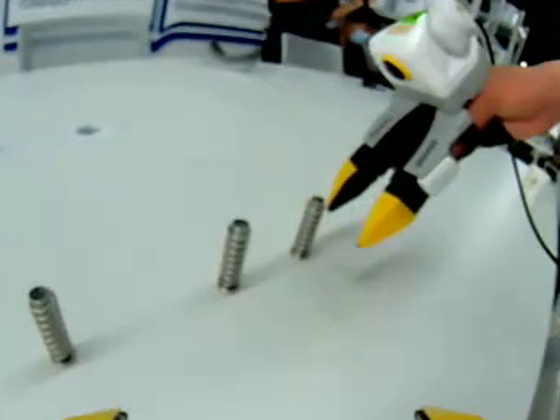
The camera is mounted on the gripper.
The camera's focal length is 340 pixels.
Ranking the surface at [306, 61] and the surface at [144, 98] by depth, the farther comes out as the surface at [306, 61].
The estimated distance from the surface at [329, 345] to the surface at [242, 171] is 24.8 cm.
The direct distance between the surface at [76, 90] and the surface at [306, 61] works out to 110.8 cm.
The z-distance from the camera to the surface at [76, 90] is 58.6 cm.
When the surface at [52, 391] and the surface at [282, 226] are compared by camera distance, the farther is the surface at [282, 226].
The camera's distance to the surface at [329, 345] comes out to 22.1 cm.
